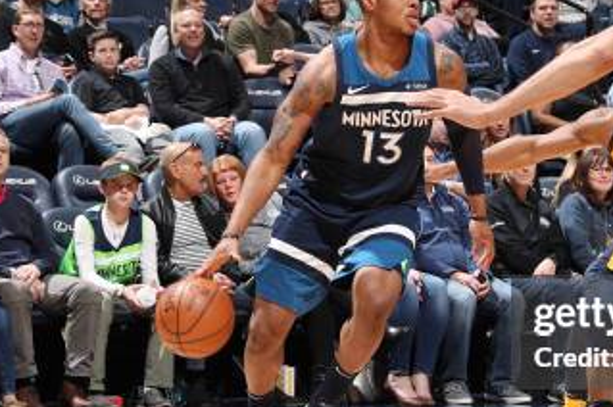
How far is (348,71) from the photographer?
6.75 m

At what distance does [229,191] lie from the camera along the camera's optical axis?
33.8 ft

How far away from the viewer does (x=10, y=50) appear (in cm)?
1102

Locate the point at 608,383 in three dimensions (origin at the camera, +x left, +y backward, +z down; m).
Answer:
(-0.87, -5.42, 0.52)

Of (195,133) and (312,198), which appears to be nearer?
(312,198)

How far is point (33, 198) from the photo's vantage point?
10633mm

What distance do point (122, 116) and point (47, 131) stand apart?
47 centimetres

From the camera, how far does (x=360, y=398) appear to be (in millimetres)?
10437

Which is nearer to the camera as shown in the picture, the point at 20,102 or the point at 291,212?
the point at 291,212

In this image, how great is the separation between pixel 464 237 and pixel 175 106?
1.93 meters

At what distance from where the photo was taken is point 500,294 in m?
10.8

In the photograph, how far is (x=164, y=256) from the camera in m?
10.2

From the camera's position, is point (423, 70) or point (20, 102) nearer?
point (423, 70)

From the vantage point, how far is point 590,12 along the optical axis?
14660mm

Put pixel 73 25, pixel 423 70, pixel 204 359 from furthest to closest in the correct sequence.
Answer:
pixel 73 25 > pixel 204 359 > pixel 423 70

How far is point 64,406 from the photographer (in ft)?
32.0

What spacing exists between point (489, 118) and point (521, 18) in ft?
33.7

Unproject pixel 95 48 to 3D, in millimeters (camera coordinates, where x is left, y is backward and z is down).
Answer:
(1262, -11378, -925)

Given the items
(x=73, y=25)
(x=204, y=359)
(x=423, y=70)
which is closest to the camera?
(x=423, y=70)

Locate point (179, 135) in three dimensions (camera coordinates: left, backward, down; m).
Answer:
(0.74, -11.09, -0.40)

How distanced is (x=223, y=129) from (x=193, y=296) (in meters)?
4.05

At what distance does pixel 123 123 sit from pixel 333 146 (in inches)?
178

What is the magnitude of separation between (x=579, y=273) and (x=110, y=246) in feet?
9.34
